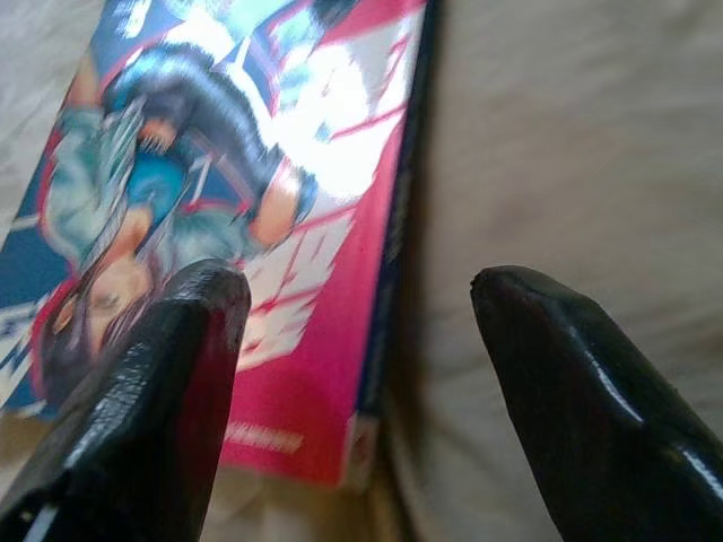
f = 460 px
Question: Could you check if the surface at x=132, y=53 is closer to the camera than 130 mm?
(a) No (b) Yes
Answer: (a) No

Question: Depth check: is the surface at x=654, y=223 in front of the surface at x=389, y=59 from the camera's point of view?
(a) No (b) Yes
Answer: (b) Yes

Question: What's the depth of the surface at x=454, y=316 in this frame?
(a) 174 mm (b) 116 mm
Answer: (b) 116 mm

Question: Need depth of the surface at x=507, y=342 from the camera.
(a) 44 mm (b) 89 mm
Answer: (b) 89 mm

Question: Estimate the camera's range to the surface at x=416, y=58.
(a) 146 mm (b) 68 mm (c) 31 mm (d) 316 mm
Answer: (a) 146 mm

Question: Tell me how far into the scene the surface at x=643, y=213 sits, measured from the camera.
(a) 211 mm (b) 112 mm
Answer: (b) 112 mm

